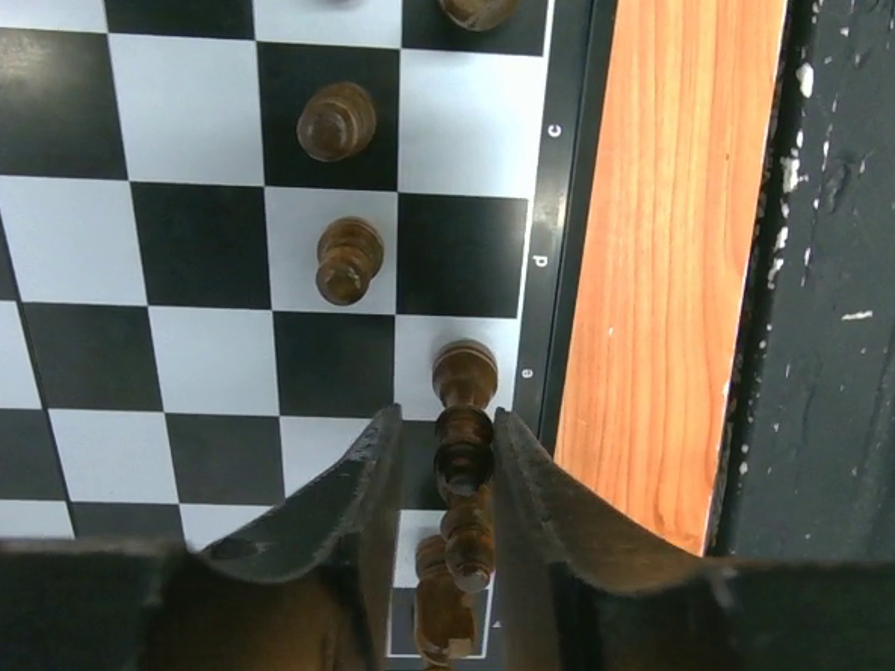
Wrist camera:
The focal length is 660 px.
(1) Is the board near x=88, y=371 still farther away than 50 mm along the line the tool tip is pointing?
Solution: No.
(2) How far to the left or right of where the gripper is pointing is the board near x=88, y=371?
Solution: Roughly 96 mm left for the board near x=88, y=371.
